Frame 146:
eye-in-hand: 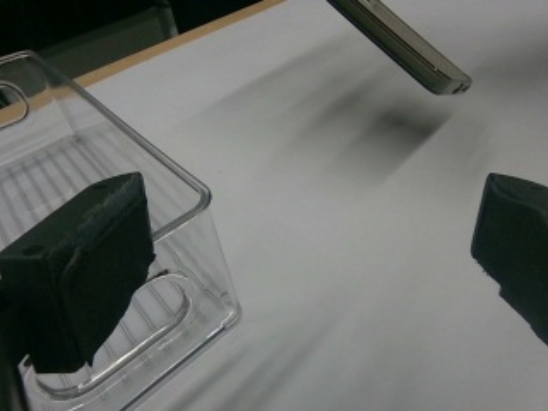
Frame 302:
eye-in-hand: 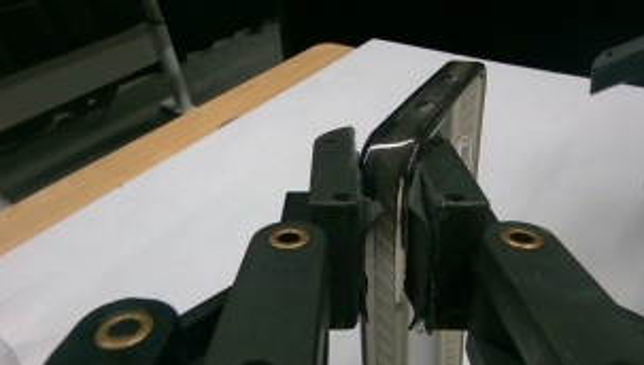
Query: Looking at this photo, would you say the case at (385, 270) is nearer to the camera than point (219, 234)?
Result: Yes
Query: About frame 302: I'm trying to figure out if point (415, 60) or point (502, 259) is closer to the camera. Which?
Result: Point (502, 259)
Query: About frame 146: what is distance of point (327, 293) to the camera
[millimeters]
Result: 180 mm
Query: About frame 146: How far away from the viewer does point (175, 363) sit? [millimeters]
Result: 163 mm
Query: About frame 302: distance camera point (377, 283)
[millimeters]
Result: 98 mm
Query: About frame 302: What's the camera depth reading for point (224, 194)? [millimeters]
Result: 405 mm
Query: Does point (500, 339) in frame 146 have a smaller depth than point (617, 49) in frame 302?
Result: Yes
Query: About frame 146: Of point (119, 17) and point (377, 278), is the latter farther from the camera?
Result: No
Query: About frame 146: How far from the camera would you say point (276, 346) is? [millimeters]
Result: 164 mm
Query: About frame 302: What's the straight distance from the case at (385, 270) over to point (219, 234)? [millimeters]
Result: 284 mm
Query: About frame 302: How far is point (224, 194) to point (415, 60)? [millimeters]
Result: 314 mm
